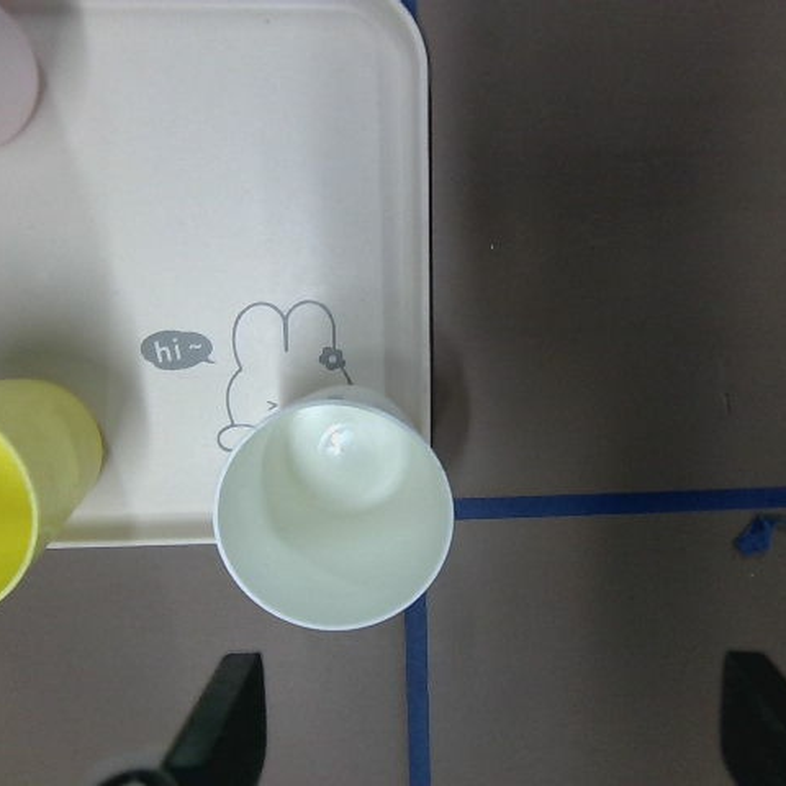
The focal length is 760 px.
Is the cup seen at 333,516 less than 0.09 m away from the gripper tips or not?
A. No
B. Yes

A. No

